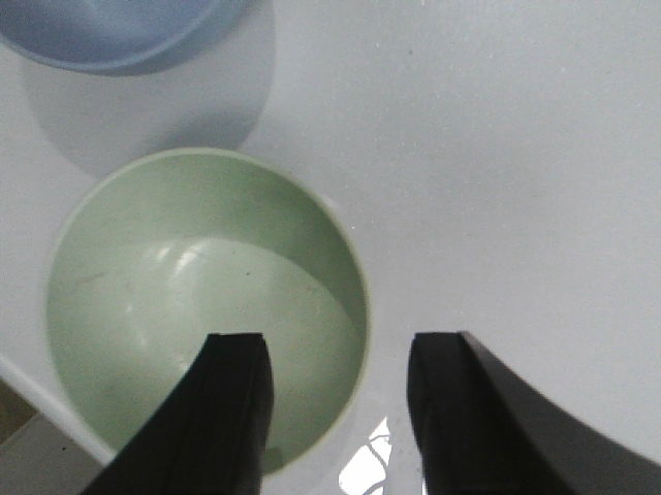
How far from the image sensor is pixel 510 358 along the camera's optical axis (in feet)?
0.788

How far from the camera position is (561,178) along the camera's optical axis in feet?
0.776

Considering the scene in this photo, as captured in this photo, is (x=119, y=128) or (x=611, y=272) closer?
(x=611, y=272)

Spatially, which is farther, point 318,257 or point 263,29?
point 263,29

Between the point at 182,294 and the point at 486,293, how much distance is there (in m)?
0.150

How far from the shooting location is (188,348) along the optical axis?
0.257 meters

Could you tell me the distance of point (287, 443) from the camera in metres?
0.203

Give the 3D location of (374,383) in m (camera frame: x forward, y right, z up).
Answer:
(0.248, 0.023, -0.072)

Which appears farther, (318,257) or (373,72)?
(373,72)

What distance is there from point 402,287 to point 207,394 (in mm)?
167

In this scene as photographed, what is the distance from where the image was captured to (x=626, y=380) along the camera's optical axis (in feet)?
0.765

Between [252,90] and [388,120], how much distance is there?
0.229ft

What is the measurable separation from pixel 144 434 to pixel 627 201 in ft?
0.752

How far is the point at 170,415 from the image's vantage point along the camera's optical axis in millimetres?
84

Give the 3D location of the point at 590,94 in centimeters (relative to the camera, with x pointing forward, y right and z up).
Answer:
(23.5, 12.0, 6.5)

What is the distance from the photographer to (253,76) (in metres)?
0.255

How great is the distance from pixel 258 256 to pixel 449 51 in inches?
5.31

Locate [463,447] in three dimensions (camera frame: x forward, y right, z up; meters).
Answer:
(0.080, 0.021, -0.033)

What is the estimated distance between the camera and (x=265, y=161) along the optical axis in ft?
0.836

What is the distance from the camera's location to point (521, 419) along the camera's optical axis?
7.8 cm

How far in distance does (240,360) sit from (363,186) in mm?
161
